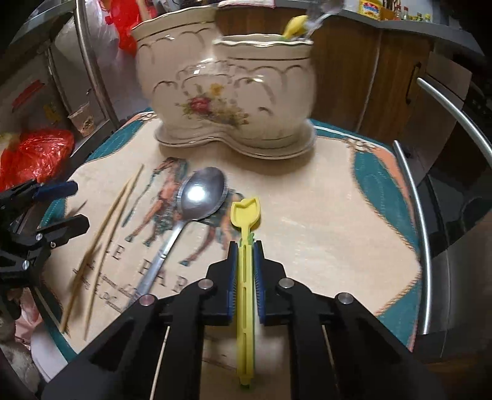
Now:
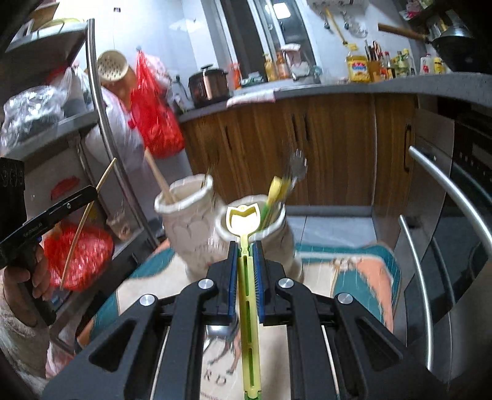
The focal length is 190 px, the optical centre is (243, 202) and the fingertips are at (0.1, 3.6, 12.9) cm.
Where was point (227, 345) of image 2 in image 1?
[211, 232]
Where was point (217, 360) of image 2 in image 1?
[196, 257]
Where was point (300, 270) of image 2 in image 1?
[311, 137]
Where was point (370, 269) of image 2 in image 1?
[389, 160]
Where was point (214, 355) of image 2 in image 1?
[190, 249]
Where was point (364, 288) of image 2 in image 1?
[386, 175]
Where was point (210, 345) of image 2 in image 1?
[182, 233]
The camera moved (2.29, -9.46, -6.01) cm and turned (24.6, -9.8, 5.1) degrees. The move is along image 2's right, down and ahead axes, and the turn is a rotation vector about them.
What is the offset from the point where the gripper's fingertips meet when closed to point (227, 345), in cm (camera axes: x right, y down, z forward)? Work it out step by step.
Match in image 1: (211, 232)
Lens distortion: too large to triangulate
Estimated depth ≈ 18.3 cm
Right of the camera ≈ -2.0 cm
Down from the camera ≈ 17.6 cm
Offset = (right, down, depth) - fingertips = (-2.0, 17.6, 18.3) - (0.1, 3.6, 12.9) = (-2.1, 14.0, 5.4) cm
Is that point where the fingertips would close? no
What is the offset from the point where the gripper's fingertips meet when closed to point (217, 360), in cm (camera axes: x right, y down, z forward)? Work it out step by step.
Match in image 1: (196, 257)
Lens distortion: too large to triangulate
Estimated depth ≈ 16.5 cm
Right of the camera ≈ -3.1 cm
Down from the camera ≈ 18.8 cm
Offset = (right, down, depth) - fingertips = (-3.1, 18.8, 16.5) - (0.1, 3.6, 12.9) = (-3.2, 15.2, 3.6) cm
Is that point where the fingertips would close? no
